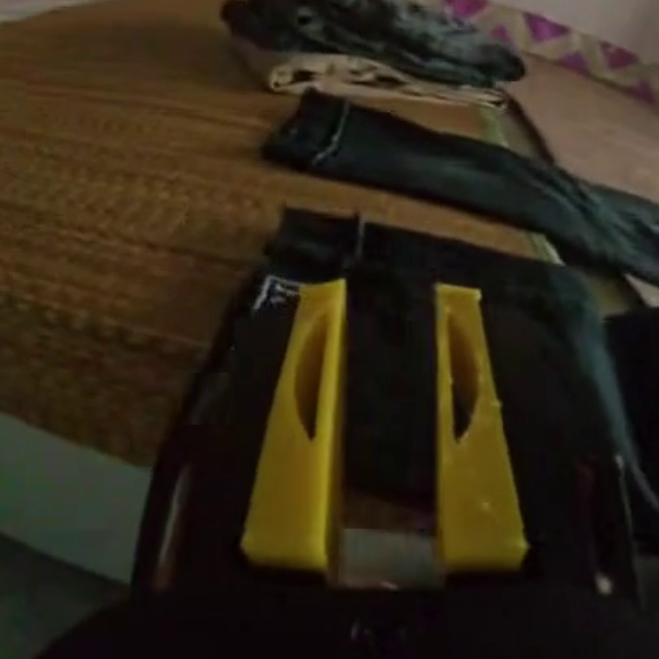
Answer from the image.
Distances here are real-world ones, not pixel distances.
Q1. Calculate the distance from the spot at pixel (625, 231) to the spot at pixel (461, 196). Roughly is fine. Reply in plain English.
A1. Best guess: 21 centimeters.

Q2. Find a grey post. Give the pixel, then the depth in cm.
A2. I can't answer that: there isn't a grey post in the photo.

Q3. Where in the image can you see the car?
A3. I can't tell, because I don't see any car.

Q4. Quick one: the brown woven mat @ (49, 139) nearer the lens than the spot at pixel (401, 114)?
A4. Yes

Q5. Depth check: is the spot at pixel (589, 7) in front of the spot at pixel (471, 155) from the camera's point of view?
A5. No

